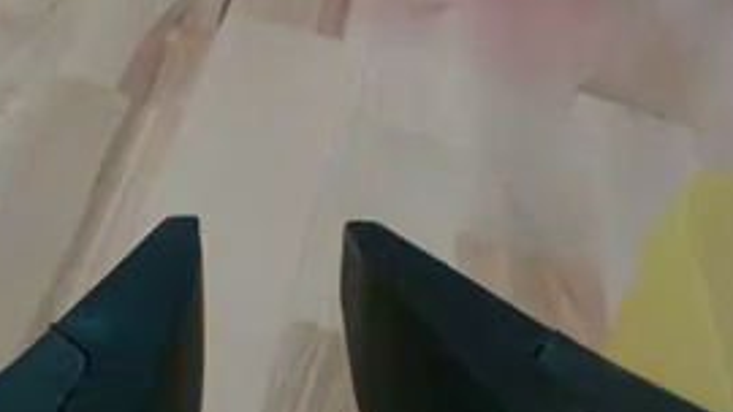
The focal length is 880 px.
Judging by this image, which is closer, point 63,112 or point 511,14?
point 63,112

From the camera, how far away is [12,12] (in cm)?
27.6

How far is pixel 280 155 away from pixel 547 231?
0.084 m

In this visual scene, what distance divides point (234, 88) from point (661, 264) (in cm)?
13.8

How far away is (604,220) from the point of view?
0.975ft

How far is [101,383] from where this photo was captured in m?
0.064

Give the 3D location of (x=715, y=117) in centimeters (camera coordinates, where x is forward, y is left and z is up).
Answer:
(35.8, -12.8, 3.5)

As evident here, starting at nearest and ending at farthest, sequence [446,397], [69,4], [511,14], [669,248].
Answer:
[446,397] < [669,248] < [69,4] < [511,14]

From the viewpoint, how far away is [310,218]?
257 millimetres

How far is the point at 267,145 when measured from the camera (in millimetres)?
272

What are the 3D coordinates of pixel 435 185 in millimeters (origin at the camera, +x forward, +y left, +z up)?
(284, -20, 7)

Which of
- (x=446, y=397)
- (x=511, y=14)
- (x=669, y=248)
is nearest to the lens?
(x=446, y=397)

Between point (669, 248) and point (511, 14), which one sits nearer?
point (669, 248)

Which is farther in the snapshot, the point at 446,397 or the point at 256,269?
the point at 256,269

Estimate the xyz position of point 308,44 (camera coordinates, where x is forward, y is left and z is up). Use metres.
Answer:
(0.314, 0.021, 0.058)

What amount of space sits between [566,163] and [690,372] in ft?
0.414

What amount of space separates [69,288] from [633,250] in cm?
17.2

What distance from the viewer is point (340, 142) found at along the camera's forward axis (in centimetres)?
28.3

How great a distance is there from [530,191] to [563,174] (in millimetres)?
17

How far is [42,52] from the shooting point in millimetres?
267

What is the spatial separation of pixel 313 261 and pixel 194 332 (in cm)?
16.3

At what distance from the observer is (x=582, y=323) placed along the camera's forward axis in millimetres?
263

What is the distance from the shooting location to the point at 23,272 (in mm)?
212
